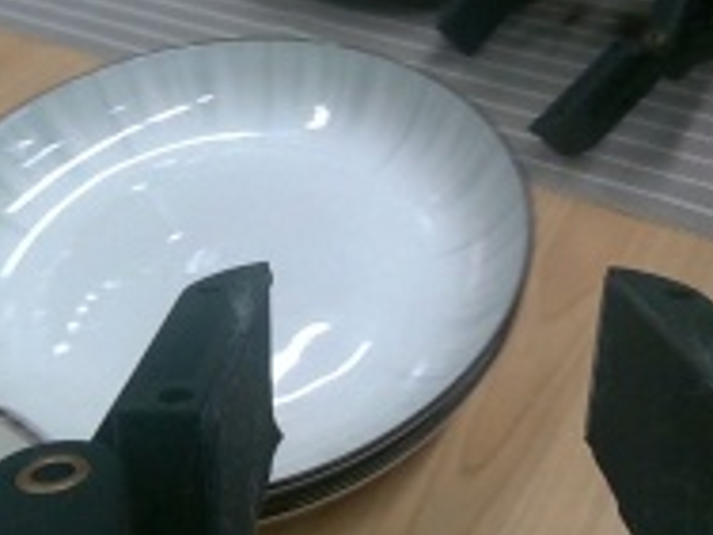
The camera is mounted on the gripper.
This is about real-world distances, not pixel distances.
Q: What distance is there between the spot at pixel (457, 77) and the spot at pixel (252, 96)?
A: Looks like 9.0 cm.
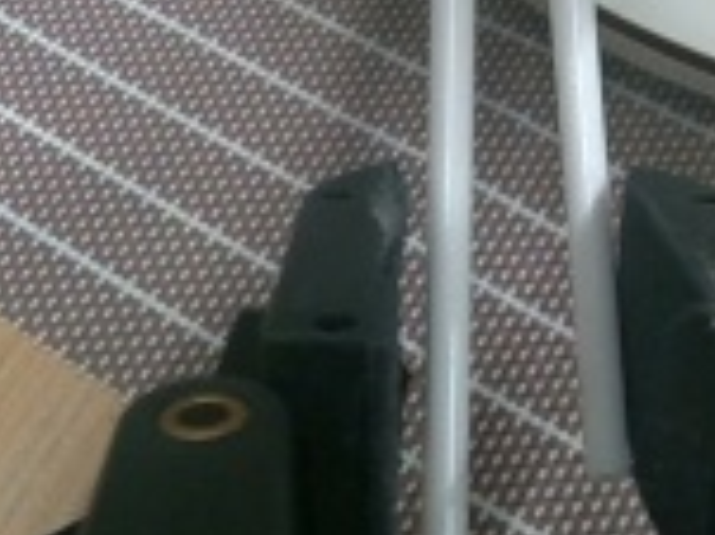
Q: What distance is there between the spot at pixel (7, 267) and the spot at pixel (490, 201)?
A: Looks like 6.8 cm.
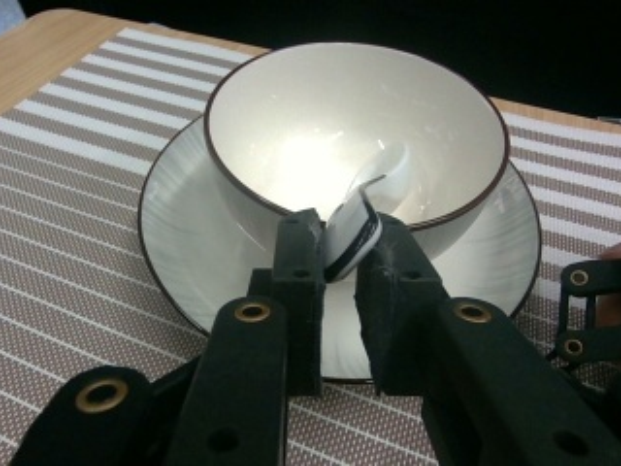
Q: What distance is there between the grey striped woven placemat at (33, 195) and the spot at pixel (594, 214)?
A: Looks like 31.0 cm.
